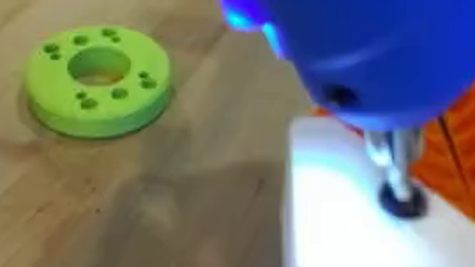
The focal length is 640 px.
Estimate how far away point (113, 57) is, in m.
0.411
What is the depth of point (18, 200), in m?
0.333
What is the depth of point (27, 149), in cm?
36.1
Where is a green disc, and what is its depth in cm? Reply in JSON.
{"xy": [98, 71], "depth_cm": 41.3}
